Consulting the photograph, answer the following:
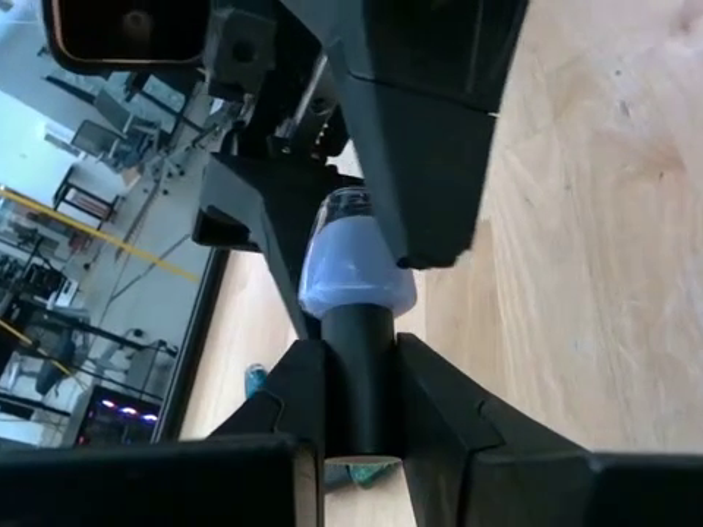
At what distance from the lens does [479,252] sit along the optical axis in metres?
0.278

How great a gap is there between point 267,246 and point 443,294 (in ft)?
0.555

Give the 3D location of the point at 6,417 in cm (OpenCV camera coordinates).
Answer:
(-172.6, 77.4, 222.4)

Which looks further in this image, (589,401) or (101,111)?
(101,111)

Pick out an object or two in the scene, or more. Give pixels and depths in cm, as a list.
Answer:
- dark cap (356,384): 9.2 cm

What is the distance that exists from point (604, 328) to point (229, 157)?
16.8cm

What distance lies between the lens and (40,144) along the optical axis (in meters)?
4.139

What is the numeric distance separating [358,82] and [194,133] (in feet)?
16.904

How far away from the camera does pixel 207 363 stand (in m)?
0.481

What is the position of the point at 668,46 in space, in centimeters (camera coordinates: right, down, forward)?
(15.9, -10.9, 25.0)

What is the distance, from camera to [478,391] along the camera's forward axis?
3.06 inches

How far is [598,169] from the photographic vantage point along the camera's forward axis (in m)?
0.246

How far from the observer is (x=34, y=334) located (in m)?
2.434

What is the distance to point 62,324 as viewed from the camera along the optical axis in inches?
100.34

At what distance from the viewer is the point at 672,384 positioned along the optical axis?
0.180 meters

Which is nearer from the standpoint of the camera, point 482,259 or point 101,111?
point 482,259

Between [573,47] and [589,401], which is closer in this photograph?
[589,401]

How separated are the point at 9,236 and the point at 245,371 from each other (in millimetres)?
4458
